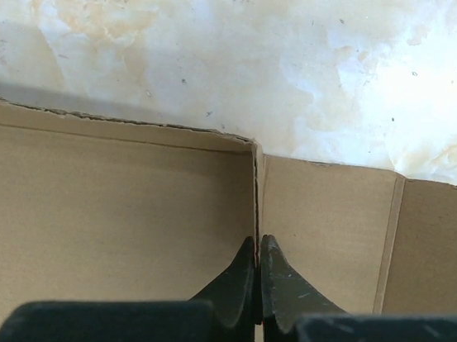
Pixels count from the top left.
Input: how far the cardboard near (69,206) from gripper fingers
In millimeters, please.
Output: 94mm.
